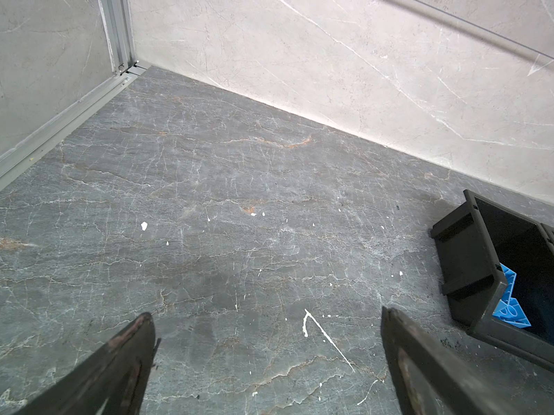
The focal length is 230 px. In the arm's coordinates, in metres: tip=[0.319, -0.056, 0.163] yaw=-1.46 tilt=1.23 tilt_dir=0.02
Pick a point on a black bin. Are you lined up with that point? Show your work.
Black bin: pixel (483, 235)
Going straight down, the gripper lands at: (223, 384)
Offset right in the picture ≈ 0.291 m
Offset up in the picture ≈ 0.134 m
Picture right, in the arm's axes = (cos(yaw), sin(yaw)) = (cos(-1.46), sin(-1.46)) = (0.111, -0.994)
Picture up, in the arm's axes = (-sin(yaw), cos(yaw)) = (0.994, 0.111)
Move = offset right × picture right + offset up × picture up = 0.291 × (0.111, -0.994) + 0.134 × (0.994, 0.111) = (0.165, -0.274) m
New position = tip + move = (0.319, -0.056) + (0.165, -0.274) = (0.484, -0.330) m
Distance to move = √(0.165² + (-0.274)²) = 0.320 m
Lined up (within 0.02 m)? 0.320 ≥ 0.02, so no
